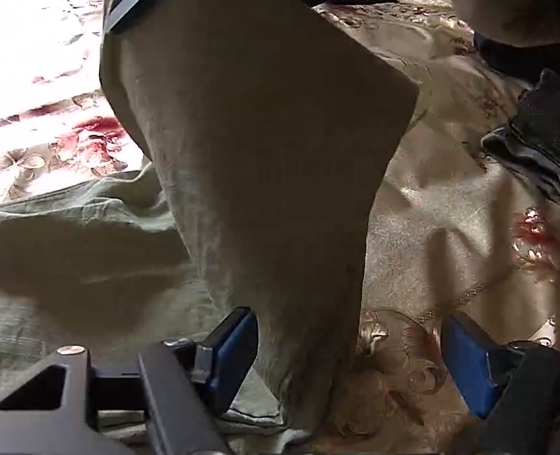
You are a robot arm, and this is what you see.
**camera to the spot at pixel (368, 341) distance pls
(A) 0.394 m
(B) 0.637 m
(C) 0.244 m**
(C)

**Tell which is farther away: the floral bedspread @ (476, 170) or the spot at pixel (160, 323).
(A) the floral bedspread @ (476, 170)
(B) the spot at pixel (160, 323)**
(A)

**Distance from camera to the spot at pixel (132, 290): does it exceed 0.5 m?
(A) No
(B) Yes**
(A)

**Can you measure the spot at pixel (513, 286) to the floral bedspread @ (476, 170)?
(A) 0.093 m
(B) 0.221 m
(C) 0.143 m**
(C)

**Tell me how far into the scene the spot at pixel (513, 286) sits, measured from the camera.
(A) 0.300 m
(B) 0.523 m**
(A)

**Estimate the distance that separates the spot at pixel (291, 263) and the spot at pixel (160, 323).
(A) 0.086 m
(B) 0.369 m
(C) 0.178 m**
(A)

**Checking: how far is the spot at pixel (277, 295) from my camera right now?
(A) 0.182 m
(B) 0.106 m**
(A)

